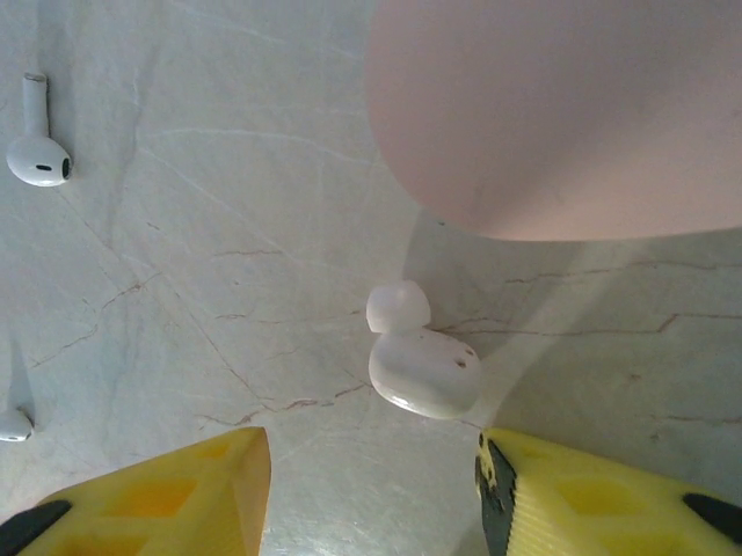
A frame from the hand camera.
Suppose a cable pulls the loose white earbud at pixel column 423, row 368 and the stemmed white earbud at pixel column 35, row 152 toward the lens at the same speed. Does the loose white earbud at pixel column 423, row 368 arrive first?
yes

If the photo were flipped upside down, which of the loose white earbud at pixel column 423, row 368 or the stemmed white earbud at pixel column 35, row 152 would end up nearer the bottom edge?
the stemmed white earbud

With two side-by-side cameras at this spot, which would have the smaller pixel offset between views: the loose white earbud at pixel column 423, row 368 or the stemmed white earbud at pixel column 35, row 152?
the stemmed white earbud

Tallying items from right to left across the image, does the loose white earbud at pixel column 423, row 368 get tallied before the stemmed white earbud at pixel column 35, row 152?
yes

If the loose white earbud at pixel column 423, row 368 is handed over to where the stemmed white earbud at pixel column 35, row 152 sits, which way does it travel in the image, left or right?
left

